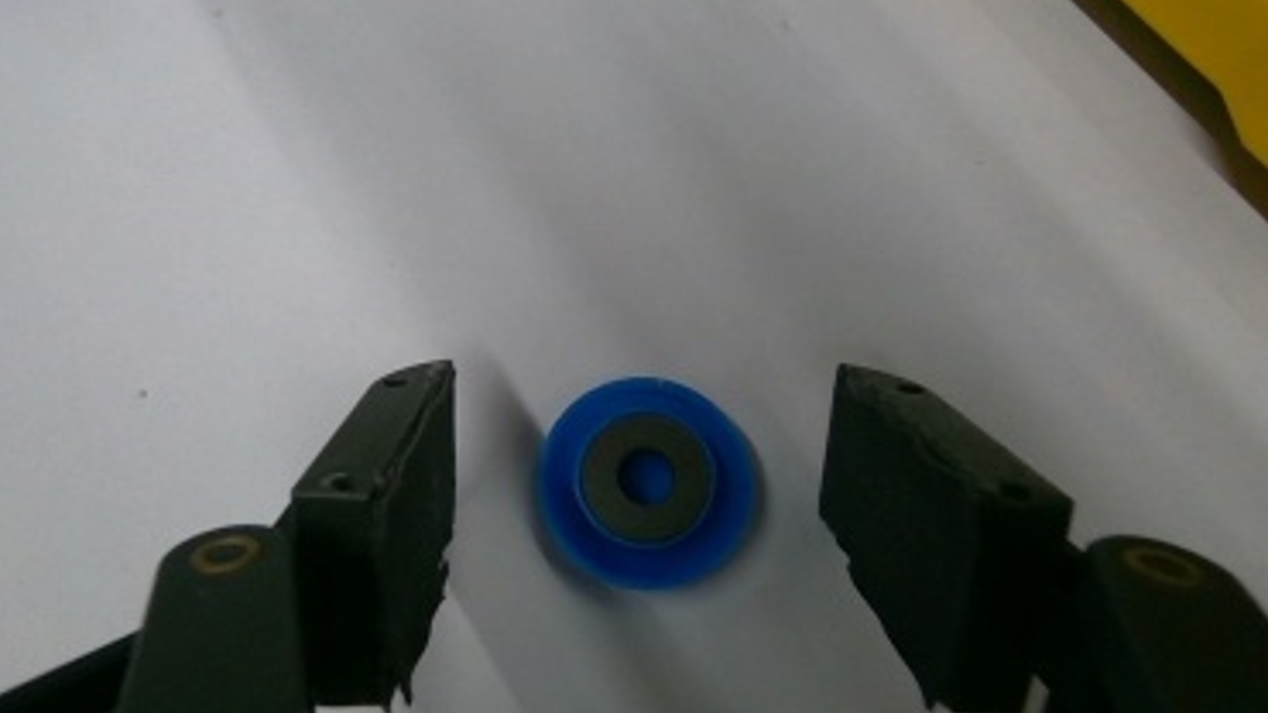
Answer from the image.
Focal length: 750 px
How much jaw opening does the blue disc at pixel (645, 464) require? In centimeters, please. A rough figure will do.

To fit around the blue disc at pixel (645, 464), the fingers should spread 3 cm.

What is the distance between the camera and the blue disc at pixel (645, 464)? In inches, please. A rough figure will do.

Relative to the camera, the blue disc at pixel (645, 464) sits at a depth of 4 in.

